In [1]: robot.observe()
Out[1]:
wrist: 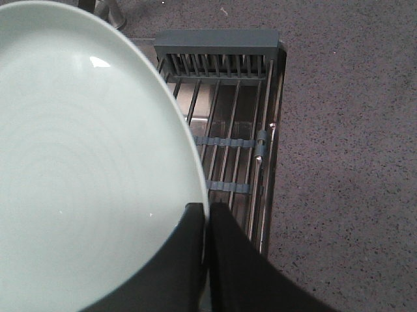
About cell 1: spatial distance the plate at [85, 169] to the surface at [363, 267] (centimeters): 26.0
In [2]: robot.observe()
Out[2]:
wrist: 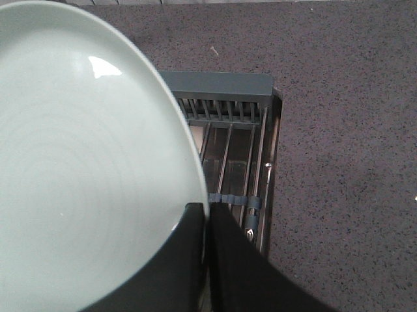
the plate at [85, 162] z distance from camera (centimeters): 14.7
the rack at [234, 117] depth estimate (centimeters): 48.8
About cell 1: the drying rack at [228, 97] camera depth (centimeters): 52.1
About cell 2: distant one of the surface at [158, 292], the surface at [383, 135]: surface at [383, 135]
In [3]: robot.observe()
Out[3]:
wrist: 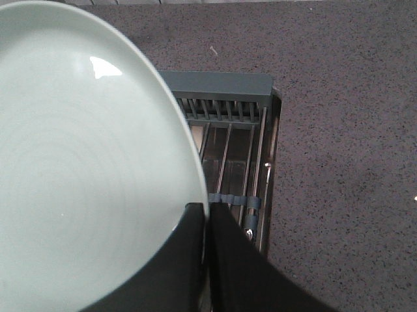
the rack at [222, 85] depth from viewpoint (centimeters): 43.6
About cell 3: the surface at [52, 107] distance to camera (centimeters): 15.6
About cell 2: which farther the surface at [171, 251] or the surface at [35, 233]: surface at [35, 233]
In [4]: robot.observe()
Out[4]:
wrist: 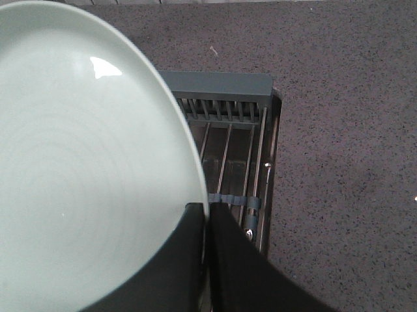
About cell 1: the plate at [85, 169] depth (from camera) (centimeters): 15.3
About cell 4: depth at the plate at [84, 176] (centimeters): 15.6
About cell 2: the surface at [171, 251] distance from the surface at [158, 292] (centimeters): 1.9
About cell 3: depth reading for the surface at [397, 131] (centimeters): 36.0
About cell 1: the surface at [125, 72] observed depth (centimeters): 15.0
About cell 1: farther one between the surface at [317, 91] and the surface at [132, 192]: surface at [317, 91]
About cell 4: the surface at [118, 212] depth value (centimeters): 15.1
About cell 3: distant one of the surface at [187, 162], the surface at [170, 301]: surface at [187, 162]
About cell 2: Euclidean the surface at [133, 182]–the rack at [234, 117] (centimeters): 35.9
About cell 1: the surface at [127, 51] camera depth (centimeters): 14.3
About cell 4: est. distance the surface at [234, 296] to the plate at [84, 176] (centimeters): 11.4
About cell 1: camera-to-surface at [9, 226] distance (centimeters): 15.9
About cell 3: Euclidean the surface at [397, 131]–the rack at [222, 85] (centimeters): 21.6
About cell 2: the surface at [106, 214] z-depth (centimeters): 14.6
